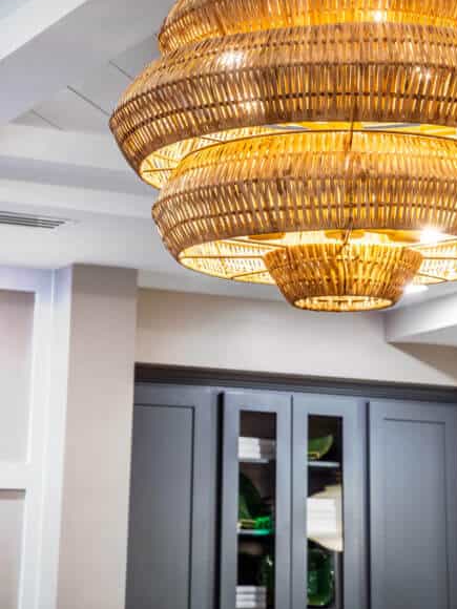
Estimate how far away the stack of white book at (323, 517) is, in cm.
517.2
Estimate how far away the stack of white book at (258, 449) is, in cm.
507.8
